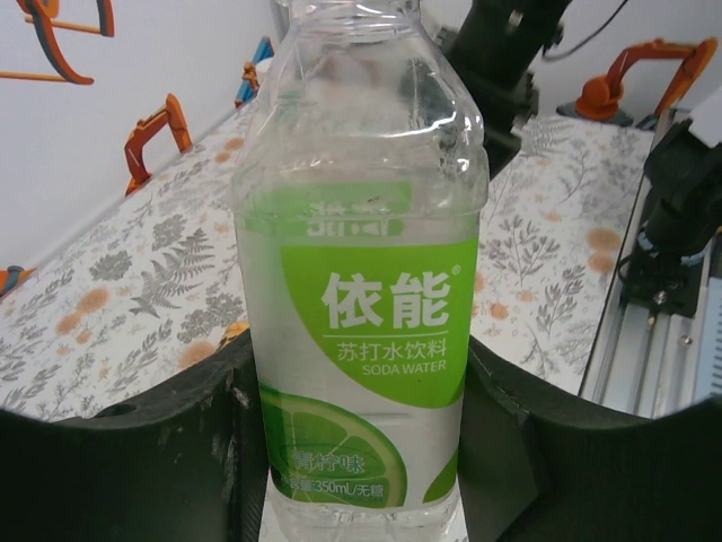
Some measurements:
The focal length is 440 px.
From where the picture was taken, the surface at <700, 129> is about 41 centimeters away.
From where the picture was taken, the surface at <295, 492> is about 11 centimeters away.
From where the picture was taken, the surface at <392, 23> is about 9 centimeters away.
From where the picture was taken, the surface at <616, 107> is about 74 centimeters away.
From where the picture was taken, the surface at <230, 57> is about 86 centimeters away.
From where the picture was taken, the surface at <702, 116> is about 41 centimeters away.
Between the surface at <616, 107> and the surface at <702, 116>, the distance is 37 centimeters.
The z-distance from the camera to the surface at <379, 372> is 9 centimeters.
